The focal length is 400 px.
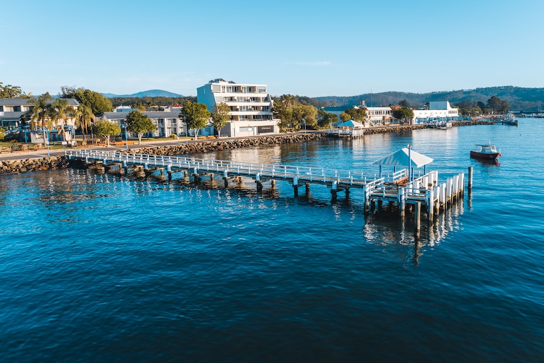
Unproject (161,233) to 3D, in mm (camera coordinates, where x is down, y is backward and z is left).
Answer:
(4217, -32188, 8917)

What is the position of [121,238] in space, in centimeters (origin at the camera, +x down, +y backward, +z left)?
(445, -3134, 1180)

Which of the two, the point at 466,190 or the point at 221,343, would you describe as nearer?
the point at 221,343

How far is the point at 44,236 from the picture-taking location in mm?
32406

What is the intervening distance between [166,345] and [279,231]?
1619 cm

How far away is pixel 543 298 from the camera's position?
66.2ft

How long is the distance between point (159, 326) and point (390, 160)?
25931 mm

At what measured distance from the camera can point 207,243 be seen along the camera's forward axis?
96.5 feet

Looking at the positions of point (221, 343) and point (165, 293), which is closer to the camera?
point (221, 343)

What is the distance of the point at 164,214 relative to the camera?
38281 millimetres

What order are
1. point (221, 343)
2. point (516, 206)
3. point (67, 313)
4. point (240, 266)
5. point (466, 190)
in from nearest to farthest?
point (221, 343) → point (67, 313) → point (240, 266) → point (516, 206) → point (466, 190)

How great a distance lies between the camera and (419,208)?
31.1 meters

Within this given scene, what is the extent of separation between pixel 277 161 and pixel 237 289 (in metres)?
53.5

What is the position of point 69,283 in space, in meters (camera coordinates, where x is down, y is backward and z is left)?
(5.95, -23.27, 11.77)

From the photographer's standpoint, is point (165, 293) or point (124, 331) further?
point (165, 293)

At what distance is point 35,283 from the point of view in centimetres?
2353

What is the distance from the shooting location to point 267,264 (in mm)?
25094

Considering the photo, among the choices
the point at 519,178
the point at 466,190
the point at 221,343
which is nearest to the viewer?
the point at 221,343

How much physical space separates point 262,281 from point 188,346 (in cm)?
669

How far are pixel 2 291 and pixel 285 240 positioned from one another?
1777cm

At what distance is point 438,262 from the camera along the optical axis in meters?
24.9

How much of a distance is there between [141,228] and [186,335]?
59.9 feet

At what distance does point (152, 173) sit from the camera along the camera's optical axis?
2462 inches
